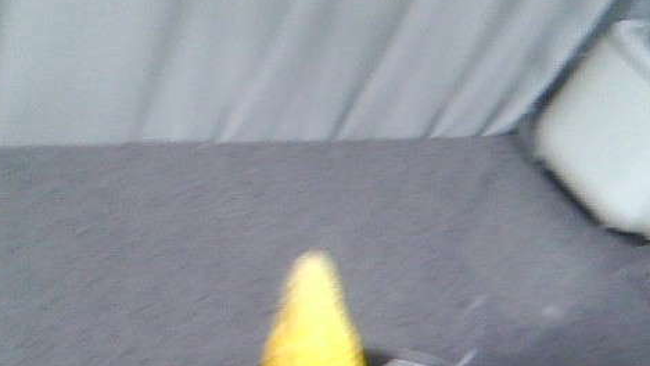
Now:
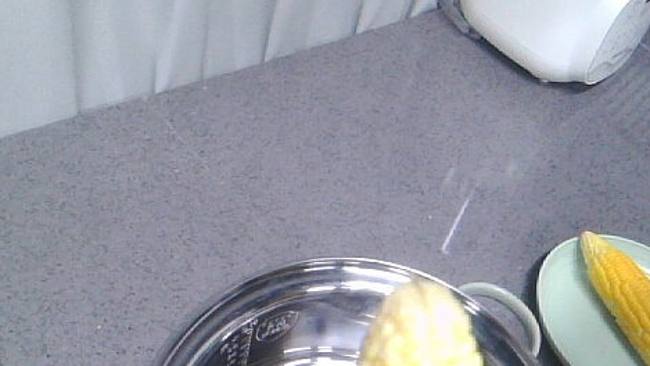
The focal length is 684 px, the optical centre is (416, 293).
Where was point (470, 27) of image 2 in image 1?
[540, 158]
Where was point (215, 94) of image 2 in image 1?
[276, 160]
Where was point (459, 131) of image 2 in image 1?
[518, 254]
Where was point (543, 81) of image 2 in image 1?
[603, 226]
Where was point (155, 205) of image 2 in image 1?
[187, 257]
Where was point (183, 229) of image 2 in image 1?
[211, 289]
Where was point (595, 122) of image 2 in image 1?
out of view
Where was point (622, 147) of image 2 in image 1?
out of view
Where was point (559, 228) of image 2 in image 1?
out of view
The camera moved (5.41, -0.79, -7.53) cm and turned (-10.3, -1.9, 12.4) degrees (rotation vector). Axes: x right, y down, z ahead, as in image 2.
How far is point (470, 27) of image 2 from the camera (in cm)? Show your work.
Match in image 1: (540, 158)
Lens distortion: small
Without the rotation = (540, 158) rotated by (10.3, 1.9, -12.4) degrees = (523, -5)
Disparity in x = 523 - 470 = 53 px
Pixels from centre = 523 - 416 = 107 px
Depth = (focal length * move right - pixels from centre * move ahead) / disparity = (684 * 5.41 - 107 * (-7.53)) / 53 = (3700.44 - (-805.71)) / 53 = 4506.15 / 53 = 85.0 cm
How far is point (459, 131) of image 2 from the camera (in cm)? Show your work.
Match in image 1: (518, 254)
Lens distortion: small
Without the rotation = (518, 254) rotated by (10.3, 1.9, -12.4) degrees = (520, 104)
Disparity in x = 520 - 459 = 61 px
Pixels from centre = 520 - 416 = 104 px
Depth = (focal length * move right - pixels from centre * move ahead) / disparity = (684 * 5.41 - 104 * (-7.53)) / 61 = (3700.44 - (-783.12)) / 61 = 4483.56 / 61 = 73.5 cm
